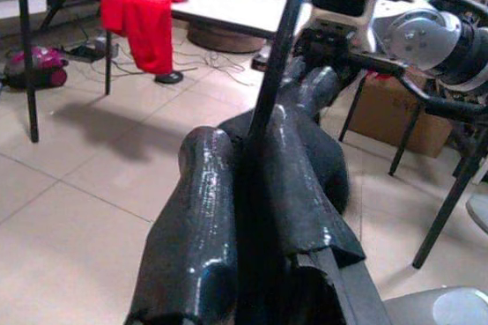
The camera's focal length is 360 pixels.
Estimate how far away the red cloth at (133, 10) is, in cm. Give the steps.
Real span ≈ 21.4 cm
Edges: (101, 3), (170, 19)
Span in pixels = sqrt((170 - 101)^2 + (19 - 3)^2) = 71 px
Distance from the camera = focal length * real span / span in pixels = 360 * 21.4 / 71 = 108.5 cm
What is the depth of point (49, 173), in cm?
124.1
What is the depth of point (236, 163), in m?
0.081
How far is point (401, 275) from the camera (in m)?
1.087
